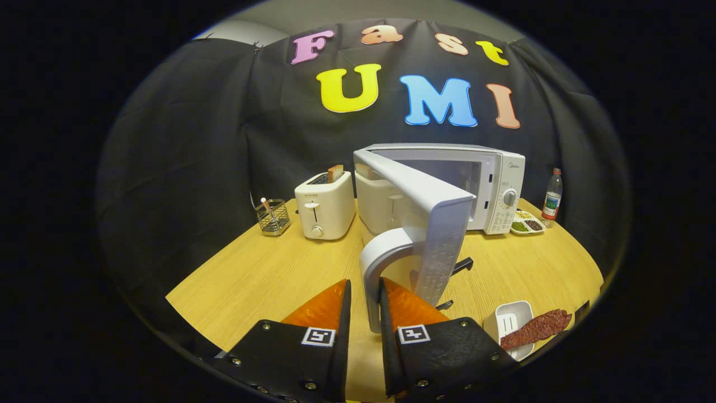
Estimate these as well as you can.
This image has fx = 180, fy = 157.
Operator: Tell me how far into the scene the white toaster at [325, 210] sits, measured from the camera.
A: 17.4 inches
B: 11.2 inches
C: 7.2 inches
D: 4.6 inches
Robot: A: 17.4 inches
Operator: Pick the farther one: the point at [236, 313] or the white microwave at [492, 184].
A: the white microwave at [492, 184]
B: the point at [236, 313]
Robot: A: the white microwave at [492, 184]
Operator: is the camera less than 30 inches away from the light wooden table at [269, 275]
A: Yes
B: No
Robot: A: Yes
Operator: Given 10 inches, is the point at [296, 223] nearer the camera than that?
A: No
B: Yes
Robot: A: No
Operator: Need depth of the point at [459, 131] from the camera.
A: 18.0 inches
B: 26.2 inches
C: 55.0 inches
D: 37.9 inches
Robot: B: 26.2 inches
